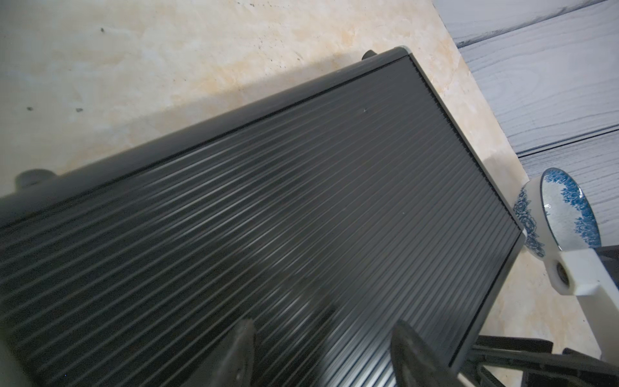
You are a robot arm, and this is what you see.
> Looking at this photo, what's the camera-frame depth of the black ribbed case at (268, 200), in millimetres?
120 mm
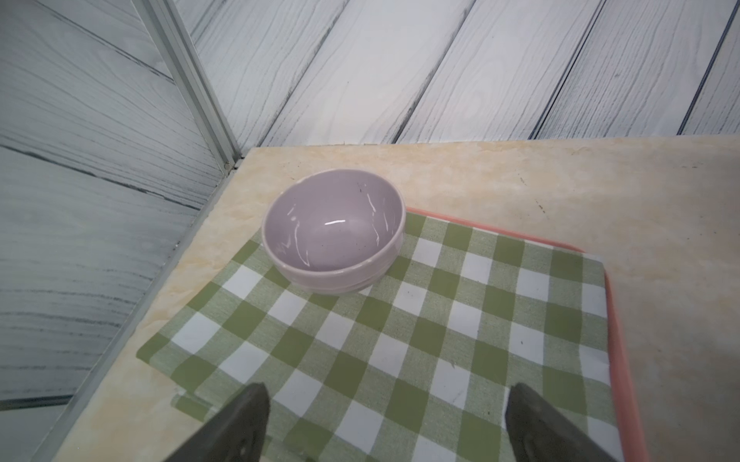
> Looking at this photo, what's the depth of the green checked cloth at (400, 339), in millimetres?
197 mm
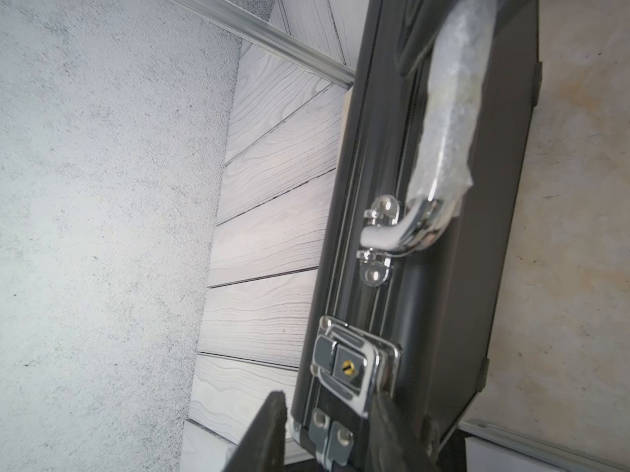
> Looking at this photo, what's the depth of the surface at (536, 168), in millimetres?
242 mm
